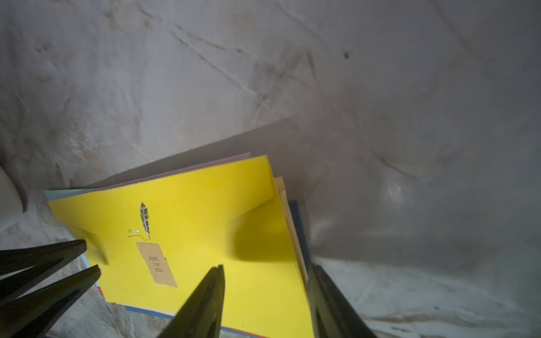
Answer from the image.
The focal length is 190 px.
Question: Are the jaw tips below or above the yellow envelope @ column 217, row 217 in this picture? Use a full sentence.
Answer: In the picture, the jaw tips are below the yellow envelope @ column 217, row 217.

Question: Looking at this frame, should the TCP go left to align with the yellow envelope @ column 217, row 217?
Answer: Yes

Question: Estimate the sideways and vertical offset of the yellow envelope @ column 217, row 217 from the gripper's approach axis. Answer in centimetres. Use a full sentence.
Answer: In the end effector's frame, pointing the fingers straight at the yellow envelope @ column 217, row 217 calls for a shift of 2.7 centimetres to the left and 2.1 centimetres up.

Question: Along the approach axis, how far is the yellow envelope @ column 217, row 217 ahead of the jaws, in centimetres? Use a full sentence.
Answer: Projected onto the approach axis, the distance from the fingertips to the yellow envelope @ column 217, row 217 comes to 1.6 centimetres.

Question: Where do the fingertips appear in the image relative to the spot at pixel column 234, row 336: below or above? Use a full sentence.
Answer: The fingertips appear above the spot at pixel column 234, row 336 in the image.

